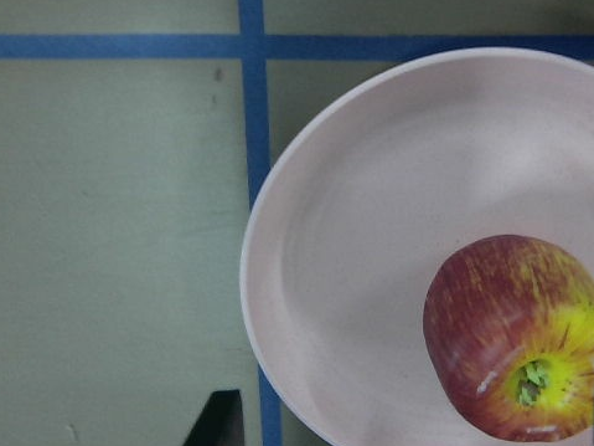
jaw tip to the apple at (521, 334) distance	5.2 cm
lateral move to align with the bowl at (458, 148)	right: 2.5 cm
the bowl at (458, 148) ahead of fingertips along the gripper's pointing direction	8.6 cm
